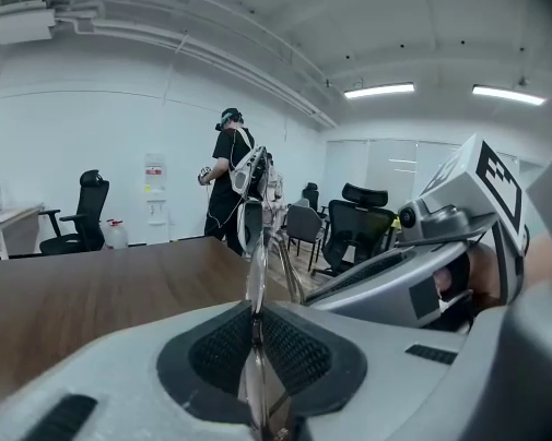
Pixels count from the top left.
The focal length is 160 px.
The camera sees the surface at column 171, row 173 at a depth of 6.3 ft.
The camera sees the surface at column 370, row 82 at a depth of 8.3 ft.
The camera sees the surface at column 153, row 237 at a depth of 5.8 ft.
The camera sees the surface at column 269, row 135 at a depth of 9.9 ft.
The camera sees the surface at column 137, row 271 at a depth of 1.2 ft.
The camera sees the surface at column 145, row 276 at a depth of 1.2 ft.
